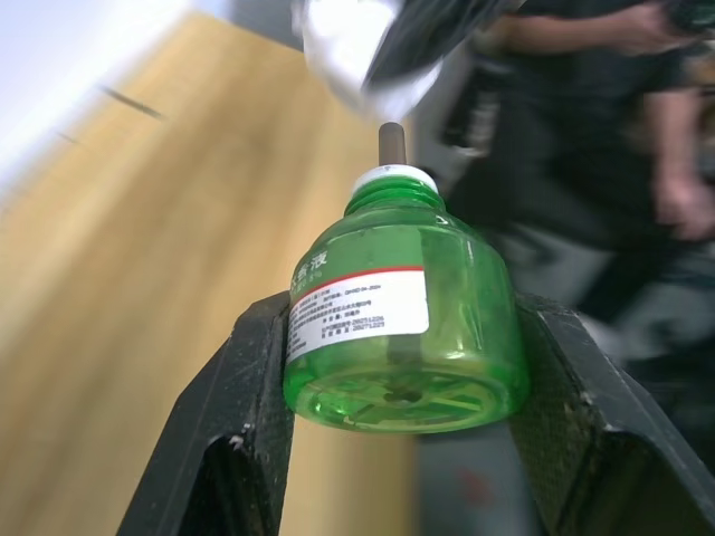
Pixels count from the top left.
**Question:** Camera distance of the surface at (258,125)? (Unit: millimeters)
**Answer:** 435

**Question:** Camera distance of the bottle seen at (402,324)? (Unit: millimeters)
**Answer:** 64

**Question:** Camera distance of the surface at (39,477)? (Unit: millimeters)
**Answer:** 210

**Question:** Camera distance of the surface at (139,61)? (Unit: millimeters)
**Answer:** 429

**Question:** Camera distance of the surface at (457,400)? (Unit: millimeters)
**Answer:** 73

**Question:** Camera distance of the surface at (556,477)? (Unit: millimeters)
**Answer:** 65

